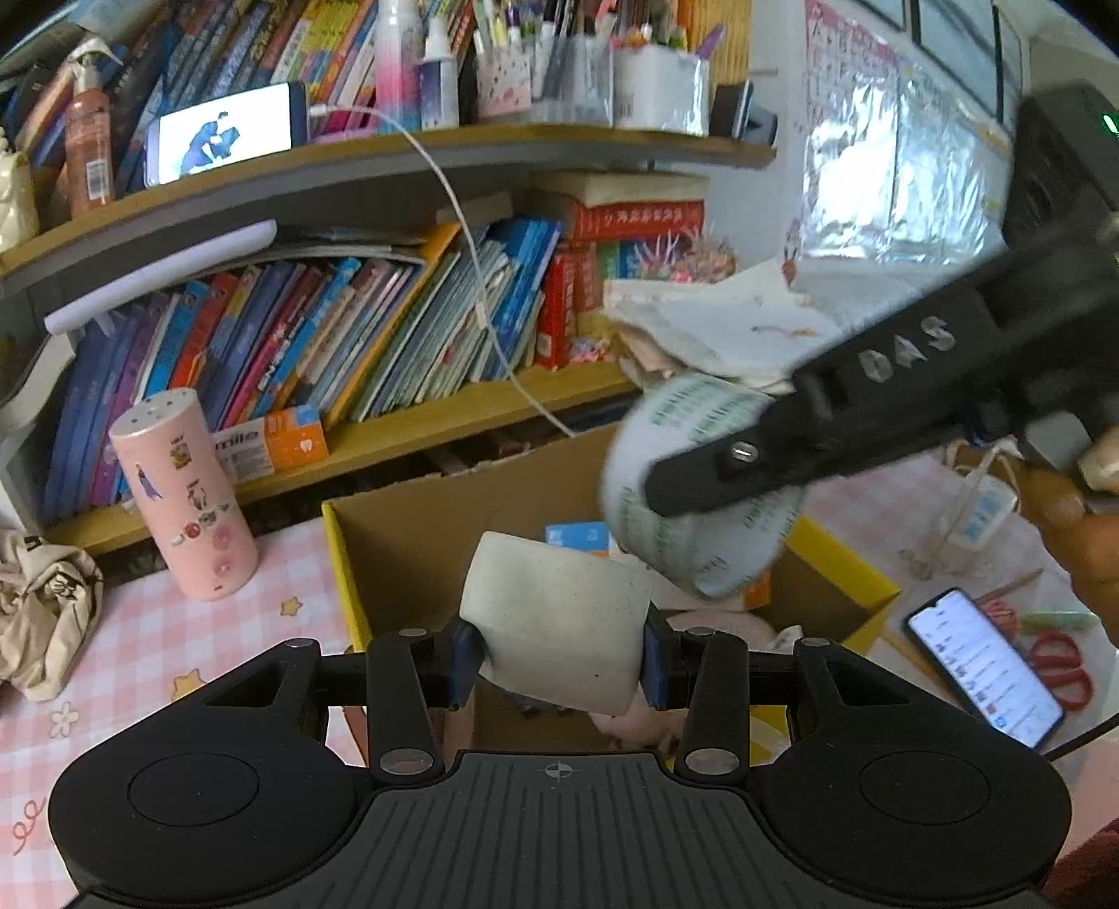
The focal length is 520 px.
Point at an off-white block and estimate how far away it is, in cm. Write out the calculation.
Location: (557, 617)
Opposite edges: (535, 698), (571, 550)
Size in pixels = √((571 − 535)² + (698 − 550)²) = 152 px
Actual size ≈ 4.0 cm
Depth = focal length × actual size / size in pixels = 520 × 4.0 / 152 = 13.7 cm
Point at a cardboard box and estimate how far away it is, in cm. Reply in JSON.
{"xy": [402, 544], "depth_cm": 32.0}
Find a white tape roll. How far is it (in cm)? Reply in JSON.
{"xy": [713, 554], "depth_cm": 17.1}
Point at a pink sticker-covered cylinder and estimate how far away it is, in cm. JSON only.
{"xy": [180, 487], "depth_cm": 31.3}
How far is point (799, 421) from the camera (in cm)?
11.3
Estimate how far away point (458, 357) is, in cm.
56.0
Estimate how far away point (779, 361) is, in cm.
45.5
